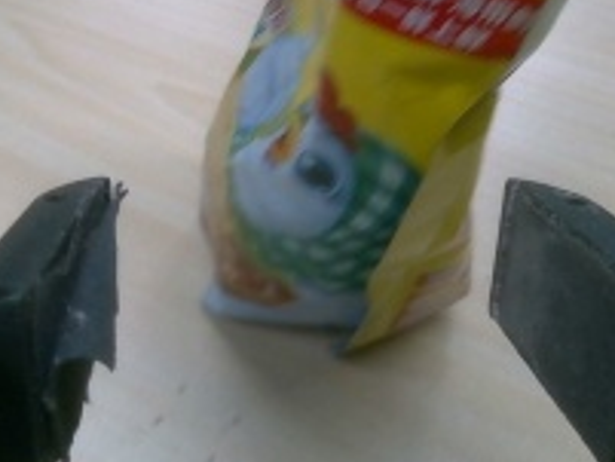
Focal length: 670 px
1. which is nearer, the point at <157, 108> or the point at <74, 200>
The point at <74, 200> is closer to the camera.
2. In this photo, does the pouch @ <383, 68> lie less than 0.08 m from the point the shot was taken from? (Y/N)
N.
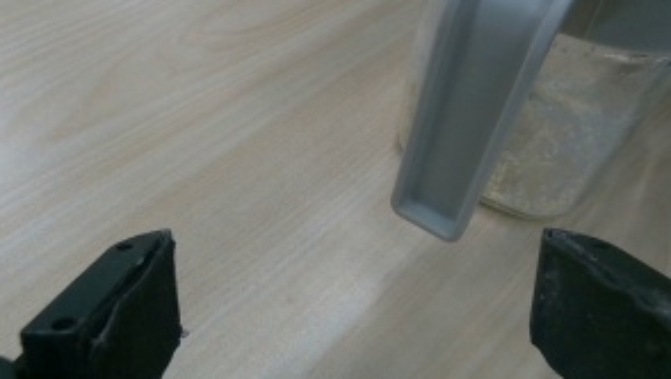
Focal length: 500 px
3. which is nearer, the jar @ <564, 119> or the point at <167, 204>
The jar @ <564, 119> is closer to the camera.
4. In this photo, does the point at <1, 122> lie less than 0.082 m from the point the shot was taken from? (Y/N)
N.
